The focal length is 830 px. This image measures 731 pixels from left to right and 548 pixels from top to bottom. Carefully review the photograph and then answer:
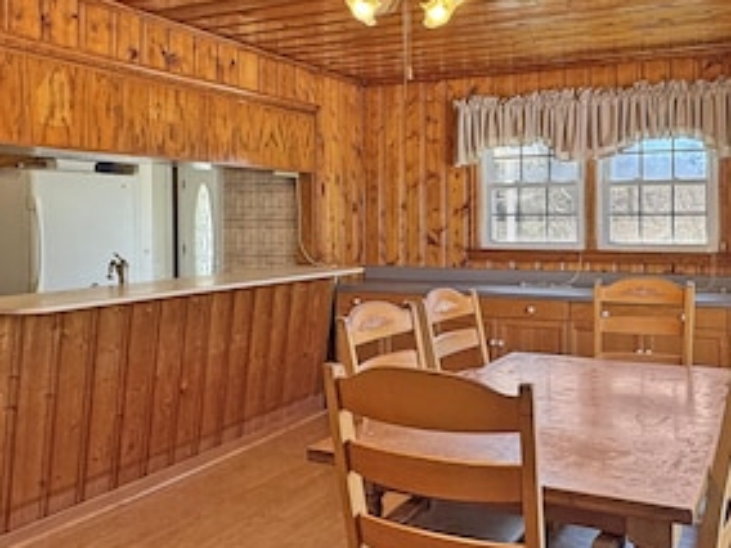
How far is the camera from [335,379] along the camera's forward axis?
1533 mm

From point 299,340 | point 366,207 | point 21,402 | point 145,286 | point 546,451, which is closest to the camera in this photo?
point 546,451

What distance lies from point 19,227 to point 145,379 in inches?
82.4

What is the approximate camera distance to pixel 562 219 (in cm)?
554

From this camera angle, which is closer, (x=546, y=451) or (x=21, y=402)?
(x=546, y=451)

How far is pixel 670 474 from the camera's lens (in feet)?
5.69

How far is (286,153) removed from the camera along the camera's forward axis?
5551 millimetres

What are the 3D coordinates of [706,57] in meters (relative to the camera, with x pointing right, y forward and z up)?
(2.08, 4.95, 1.30)

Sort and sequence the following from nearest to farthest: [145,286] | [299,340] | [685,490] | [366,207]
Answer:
1. [685,490]
2. [145,286]
3. [299,340]
4. [366,207]

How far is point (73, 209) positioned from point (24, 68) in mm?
2104

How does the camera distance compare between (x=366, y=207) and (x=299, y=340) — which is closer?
(x=299, y=340)

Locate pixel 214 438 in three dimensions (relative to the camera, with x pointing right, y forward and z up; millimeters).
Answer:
(-814, 4655, -924)

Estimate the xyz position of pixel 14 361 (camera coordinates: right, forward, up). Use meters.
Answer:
(-1.36, 3.44, -0.36)

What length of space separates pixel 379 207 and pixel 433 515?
404cm

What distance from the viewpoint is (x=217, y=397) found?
4635 mm

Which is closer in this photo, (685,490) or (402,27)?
(685,490)

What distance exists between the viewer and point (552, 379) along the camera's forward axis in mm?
2799

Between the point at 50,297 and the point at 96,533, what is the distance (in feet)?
3.45

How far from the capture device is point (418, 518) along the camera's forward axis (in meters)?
2.33

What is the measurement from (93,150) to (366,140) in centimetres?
248

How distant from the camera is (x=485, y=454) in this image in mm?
1967

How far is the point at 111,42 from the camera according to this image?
4281 mm

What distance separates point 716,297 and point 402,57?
8.04ft
